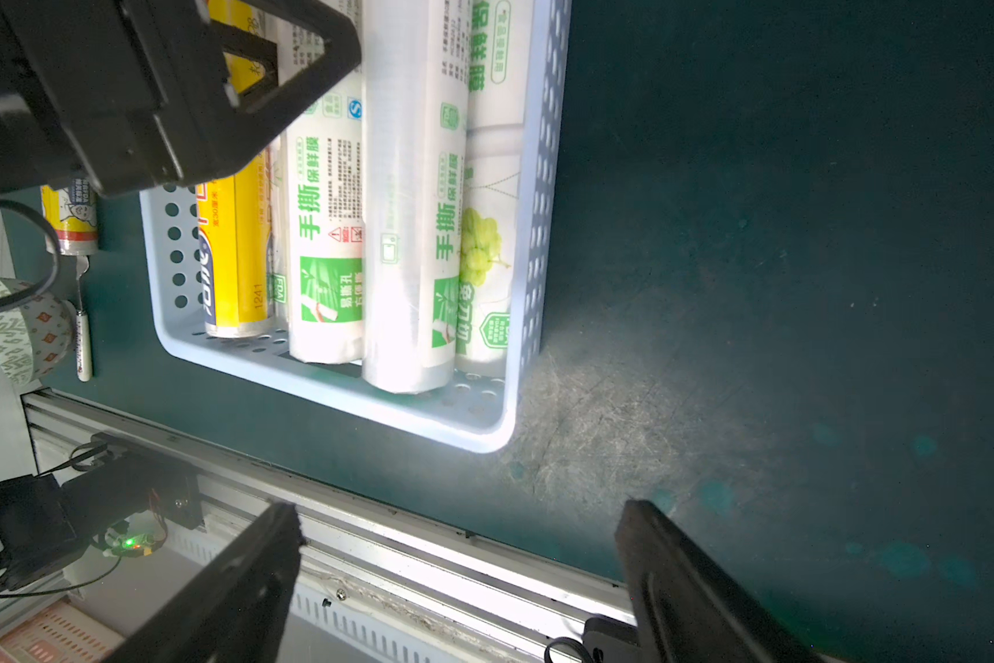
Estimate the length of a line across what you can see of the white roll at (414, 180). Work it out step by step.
Real span: about 4.3 cm
Edges: (364, 180), (462, 181)
Span in pixels = sqrt((462 - 364)^2 + (181 - 180)^2) = 98 px
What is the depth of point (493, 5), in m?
0.17
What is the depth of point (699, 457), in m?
0.21
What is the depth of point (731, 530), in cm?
21.3
